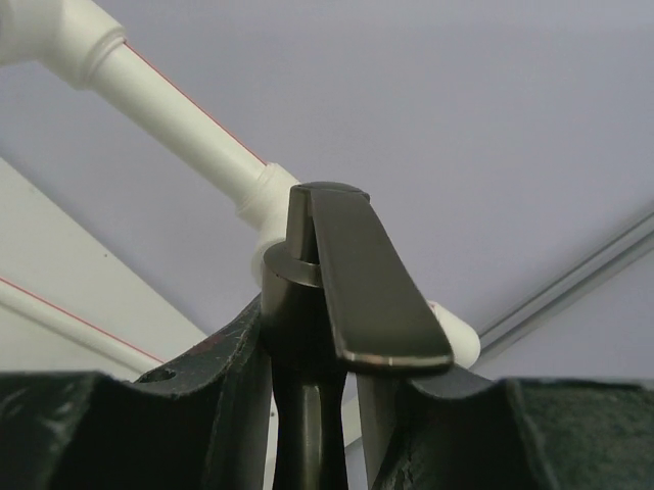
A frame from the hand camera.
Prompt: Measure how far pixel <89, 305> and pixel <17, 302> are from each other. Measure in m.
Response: They're about 0.083 m apart.

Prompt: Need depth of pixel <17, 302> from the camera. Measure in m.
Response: About 0.468 m.

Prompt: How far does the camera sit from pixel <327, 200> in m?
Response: Around 0.110 m.

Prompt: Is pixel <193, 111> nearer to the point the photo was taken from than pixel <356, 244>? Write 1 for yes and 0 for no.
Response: 0

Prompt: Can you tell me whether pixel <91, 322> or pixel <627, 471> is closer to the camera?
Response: The nearer one is pixel <627, 471>.

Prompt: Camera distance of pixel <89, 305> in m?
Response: About 0.537 m from the camera.

